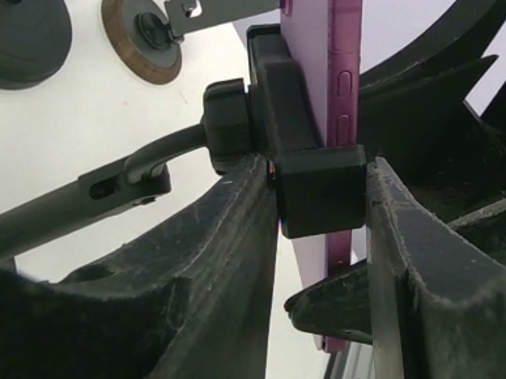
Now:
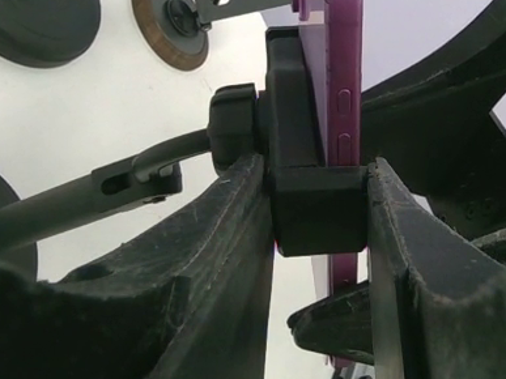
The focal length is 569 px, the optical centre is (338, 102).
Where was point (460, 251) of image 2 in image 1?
on the gripper
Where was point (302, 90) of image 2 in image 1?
moved
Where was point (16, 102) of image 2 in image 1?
out of view
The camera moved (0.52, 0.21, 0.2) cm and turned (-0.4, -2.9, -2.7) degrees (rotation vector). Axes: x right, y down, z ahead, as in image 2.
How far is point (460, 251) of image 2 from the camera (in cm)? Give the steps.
Match in image 1: it moves with the camera, so can't triangulate
Depth by eye ≈ 8.4 cm
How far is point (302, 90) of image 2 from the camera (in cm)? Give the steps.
Match in image 1: it moved, so can't triangulate
Depth by eye ≈ 15.3 cm
